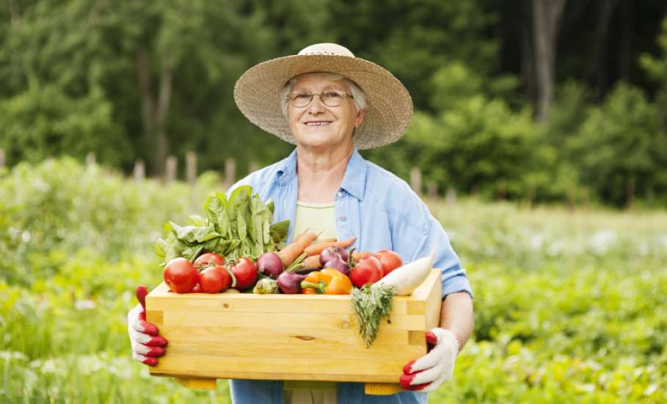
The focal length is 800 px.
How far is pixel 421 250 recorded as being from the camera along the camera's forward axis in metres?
2.67

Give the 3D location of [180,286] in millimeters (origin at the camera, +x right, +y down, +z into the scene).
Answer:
(-444, 243, 2312)

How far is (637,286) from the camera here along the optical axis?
22.7 ft

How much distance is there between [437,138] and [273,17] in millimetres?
6847

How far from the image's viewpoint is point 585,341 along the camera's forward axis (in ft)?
18.3

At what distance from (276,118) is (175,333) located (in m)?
1.13

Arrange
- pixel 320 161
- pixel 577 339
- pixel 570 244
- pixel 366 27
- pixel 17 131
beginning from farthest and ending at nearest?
pixel 366 27 > pixel 17 131 > pixel 570 244 > pixel 577 339 > pixel 320 161

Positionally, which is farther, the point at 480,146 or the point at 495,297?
the point at 480,146

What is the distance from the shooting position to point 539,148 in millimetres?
23844

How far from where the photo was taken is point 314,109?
2.75 m

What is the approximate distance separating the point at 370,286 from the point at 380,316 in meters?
0.09

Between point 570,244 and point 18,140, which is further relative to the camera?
point 18,140

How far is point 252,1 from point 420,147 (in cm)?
696

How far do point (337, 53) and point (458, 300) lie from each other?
36.3 inches

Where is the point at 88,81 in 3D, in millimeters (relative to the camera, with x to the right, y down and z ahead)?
(-7099, -3496, 23141)

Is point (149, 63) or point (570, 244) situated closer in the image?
point (570, 244)

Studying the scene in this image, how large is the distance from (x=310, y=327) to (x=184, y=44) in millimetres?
21333

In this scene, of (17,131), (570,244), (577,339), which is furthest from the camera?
(17,131)

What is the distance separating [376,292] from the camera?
2174mm

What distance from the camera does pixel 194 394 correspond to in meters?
4.29

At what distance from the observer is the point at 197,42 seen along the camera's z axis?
2273cm

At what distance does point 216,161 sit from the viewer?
2455 cm

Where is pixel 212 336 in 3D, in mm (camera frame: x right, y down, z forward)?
(-349, 386, 2303)
